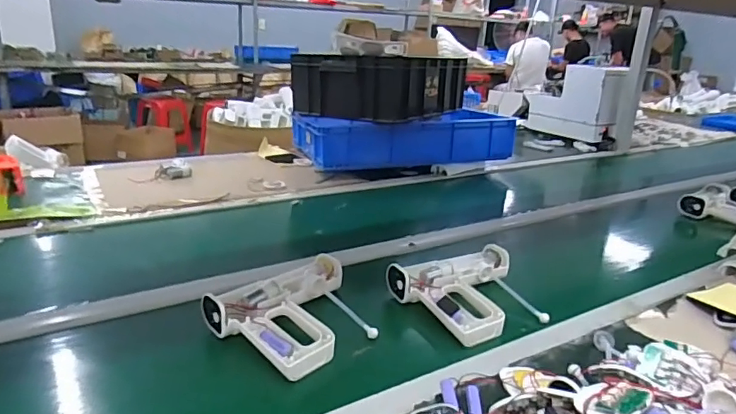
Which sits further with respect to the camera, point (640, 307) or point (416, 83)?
point (416, 83)

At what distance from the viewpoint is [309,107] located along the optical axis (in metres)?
1.466

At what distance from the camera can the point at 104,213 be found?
106.3 centimetres

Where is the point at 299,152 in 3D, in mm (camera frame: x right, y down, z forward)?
(-205, -163, 1567)

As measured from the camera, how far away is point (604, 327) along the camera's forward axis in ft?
2.394

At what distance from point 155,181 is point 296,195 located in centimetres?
35.6

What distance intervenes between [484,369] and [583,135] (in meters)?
1.501

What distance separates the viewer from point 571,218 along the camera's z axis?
1.918 meters

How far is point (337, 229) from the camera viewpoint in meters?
1.070

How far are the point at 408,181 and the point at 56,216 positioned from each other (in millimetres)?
830

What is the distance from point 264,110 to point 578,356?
2.267 m

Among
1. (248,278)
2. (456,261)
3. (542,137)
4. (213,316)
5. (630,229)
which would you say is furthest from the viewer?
(630,229)

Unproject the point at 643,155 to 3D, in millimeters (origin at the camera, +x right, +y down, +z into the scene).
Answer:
(1035, -192, 1953)

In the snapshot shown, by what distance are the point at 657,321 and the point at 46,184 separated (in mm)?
1277

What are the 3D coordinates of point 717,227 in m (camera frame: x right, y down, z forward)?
(0.868, 0.052, 1.293)

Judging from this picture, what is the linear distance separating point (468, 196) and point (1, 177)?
1126 mm

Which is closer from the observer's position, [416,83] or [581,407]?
[581,407]

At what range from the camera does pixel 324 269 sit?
2.636 ft

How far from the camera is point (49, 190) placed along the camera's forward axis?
1172 millimetres

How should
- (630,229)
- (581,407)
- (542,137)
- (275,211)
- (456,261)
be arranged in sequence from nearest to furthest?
(581,407) < (456,261) < (275,211) < (542,137) < (630,229)

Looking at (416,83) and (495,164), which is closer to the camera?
(416,83)

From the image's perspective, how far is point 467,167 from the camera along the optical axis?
1499 mm

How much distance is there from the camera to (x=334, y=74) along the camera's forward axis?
138.4 cm
